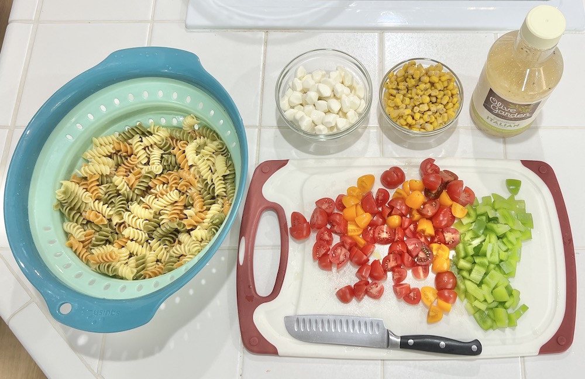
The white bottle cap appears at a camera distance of 61.2 cm.
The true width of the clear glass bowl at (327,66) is 11.5 cm.
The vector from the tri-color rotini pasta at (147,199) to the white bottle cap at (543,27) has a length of 46.2 cm.
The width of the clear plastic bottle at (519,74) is 7.8 cm.
